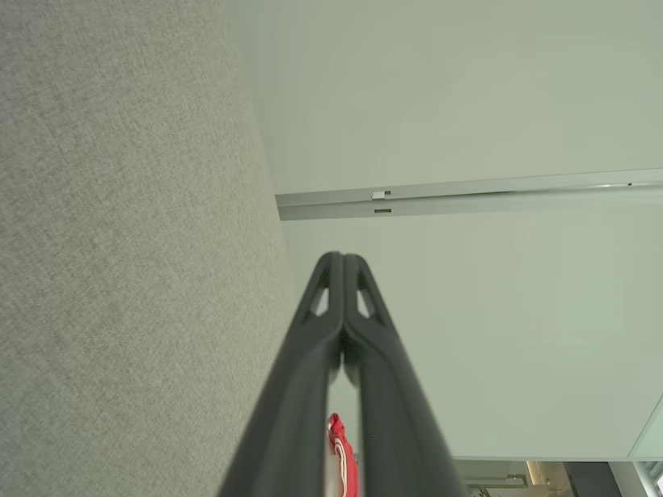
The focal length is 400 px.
Which is farther away in this picture, the spot at (642, 386) or the spot at (100, 52)?
(A) the spot at (642, 386)
(B) the spot at (100, 52)
Answer: A
Hey, which is nearer the camera, the spot at (91, 408) or the spot at (603, 161)?
(A) the spot at (91, 408)
(B) the spot at (603, 161)
Answer: A
Which sits in front relative to the camera, the spot at (235, 351) or the spot at (525, 106)?
(A) the spot at (235, 351)
(B) the spot at (525, 106)
Answer: A
how far the spot at (603, 161) from the spot at (202, 492)
(A) 79.4 centimetres
(B) 164.9 centimetres
Answer: A
Tell me how far into the scene the spot at (202, 492) sits, measured from the camera.
(A) 25.3 centimetres
(B) 41.1 centimetres
Answer: A
